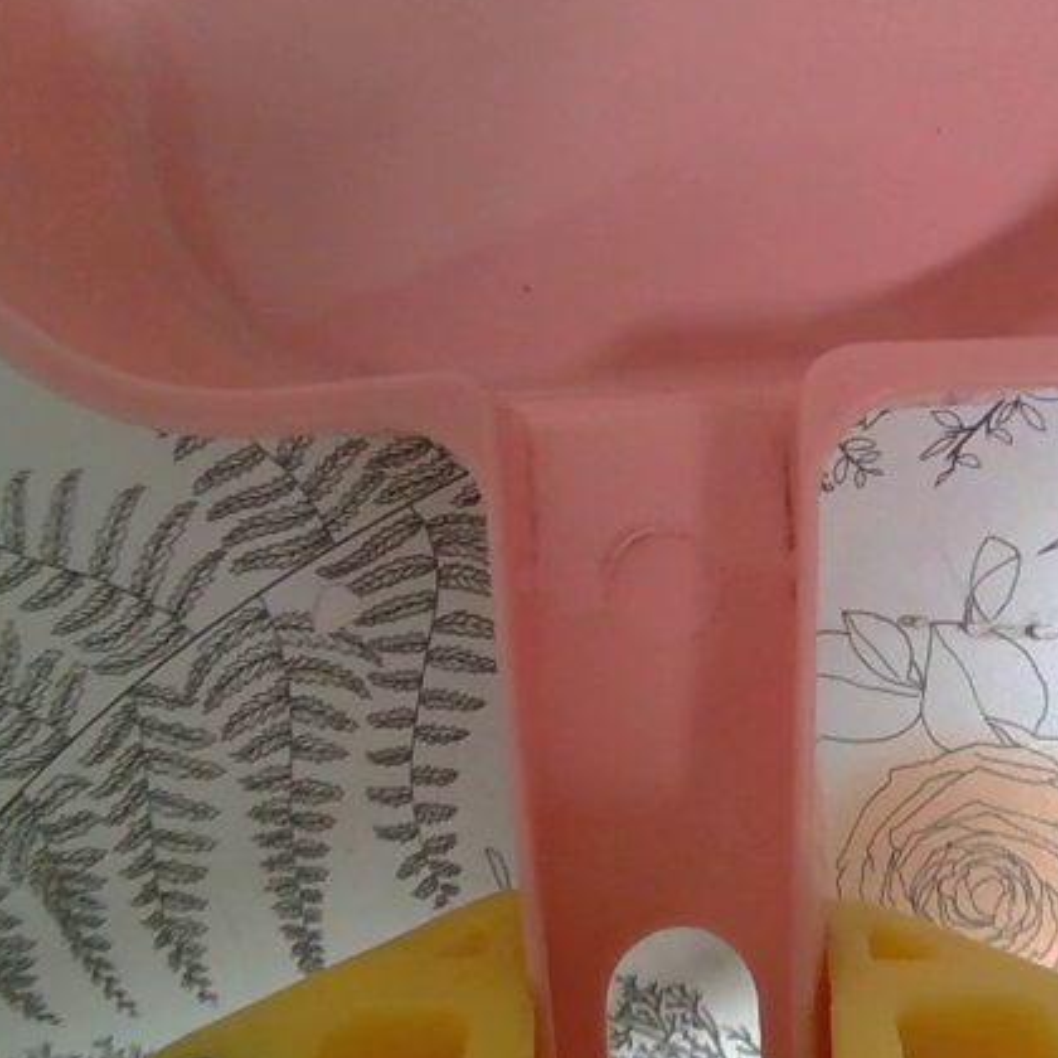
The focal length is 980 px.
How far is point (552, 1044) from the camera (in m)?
0.076
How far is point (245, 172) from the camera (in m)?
0.109
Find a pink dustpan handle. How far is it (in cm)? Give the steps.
Location: (651, 512)
Endpoints: (518, 793), (811, 787)
Size in pixels = sqrt((811 - 518)^2 + (793 - 787)^2) = 293 px
True size ≈ 2.3 cm
Distance from the camera = focal length * true size / size in pixels = 980 * 2.3 / 293 = 7.7 cm
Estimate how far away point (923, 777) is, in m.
0.124
